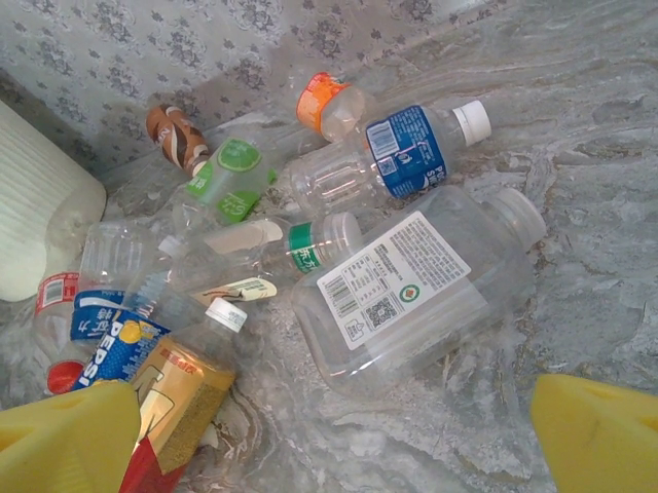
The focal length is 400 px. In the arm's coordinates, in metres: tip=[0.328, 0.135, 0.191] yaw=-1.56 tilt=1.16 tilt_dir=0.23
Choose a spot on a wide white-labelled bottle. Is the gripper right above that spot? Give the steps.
Wide white-labelled bottle: pixel (411, 289)
Going straight down, the gripper lands at: (481, 486)
Offset right in the image ≈ -0.008 m
Offset up in the image ≈ 0.098 m
Image right, in the arm's axes = (cos(yaw), sin(yaw)) = (cos(-1.56), sin(-1.56)) = (0.011, -1.000)
Image up, in the arm's axes = (-sin(yaw), cos(yaw)) = (1.000, 0.011)
Move = offset right × image right + offset up × image up = -0.008 × (0.011, -1.000) + 0.098 × (1.000, 0.011) = (0.098, 0.009) m
Goal = tip + move = (0.328, 0.135) + (0.098, 0.009) = (0.426, 0.144) m
Length of the move = √(0.098² + 0.009²) = 0.098 m
Lined up (within 0.02 m)? 0.098 ≥ 0.02, so no
